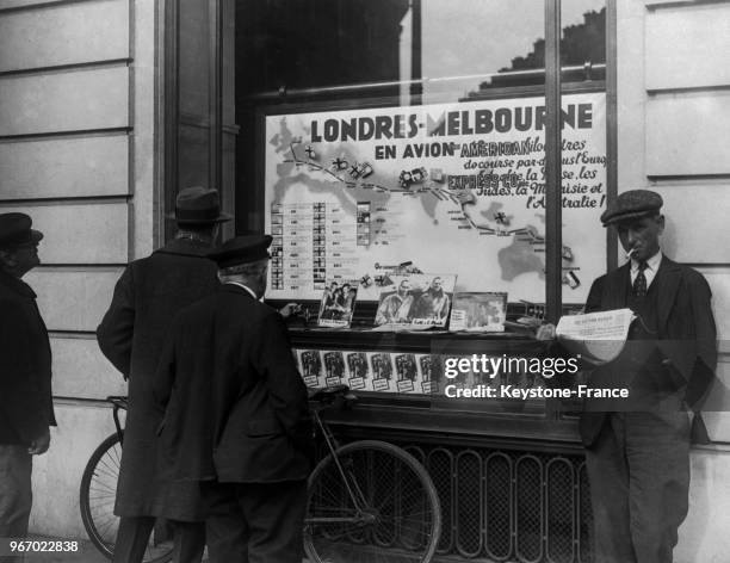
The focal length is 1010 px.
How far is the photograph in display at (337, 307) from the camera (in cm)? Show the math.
Endpoints: (337, 281), (337, 328)
True span ≈ 31.0 cm
Span in the image = 328 − 281 = 47 px
Distance from the camera = focal length × true span ÷ span in the image = 1010 × 31.0 ÷ 47 = 666.2 cm
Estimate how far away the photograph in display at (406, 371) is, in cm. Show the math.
Endpoints: (404, 353), (409, 392)
True span ≈ 24.9 cm
Span in the image = √((409 − 404)² + (392 − 353)²) = 39 px
Distance from the camera = focal length × true span ÷ span in the image = 1010 × 24.9 ÷ 39 = 644.8 cm
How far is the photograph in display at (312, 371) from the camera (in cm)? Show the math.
Endpoints: (308, 349), (314, 387)
True span ≈ 25.3 cm
Span in the image = √((314 − 308)² + (387 − 349)²) = 38 px
Distance from the camera = focal length × true span ÷ span in the image = 1010 × 25.3 ÷ 38 = 672.4 cm
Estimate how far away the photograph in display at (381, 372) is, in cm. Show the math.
Endpoints: (379, 352), (384, 391)
True span ≈ 25.4 cm
Span in the image = √((384 − 379)² + (391 − 352)²) = 39 px
Distance from the camera = focal length × true span ÷ span in the image = 1010 × 25.4 ÷ 39 = 657.8 cm
